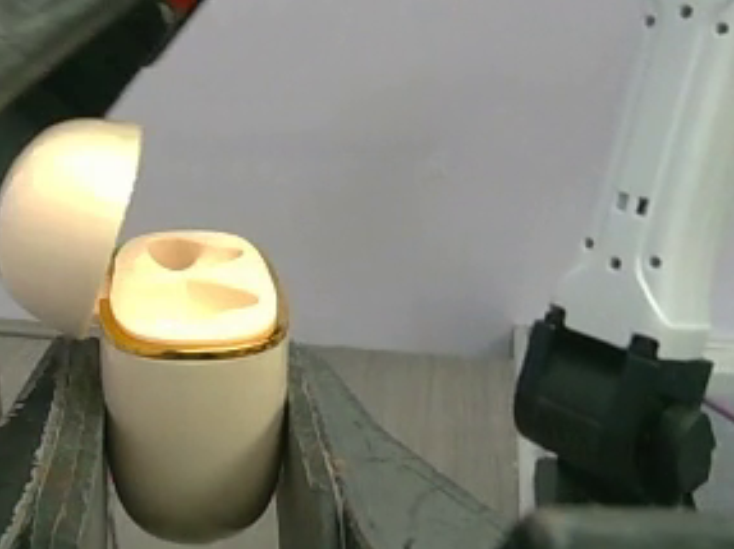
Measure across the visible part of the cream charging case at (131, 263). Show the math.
Real size ≈ 5.7 cm
Edge pixels: (58, 127), (263, 510)
Apparent size = sqrt((263 - 58)^2 + (510 - 127)^2) = 434 px
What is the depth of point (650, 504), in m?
0.48
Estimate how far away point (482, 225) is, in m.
0.81
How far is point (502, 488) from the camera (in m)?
0.63
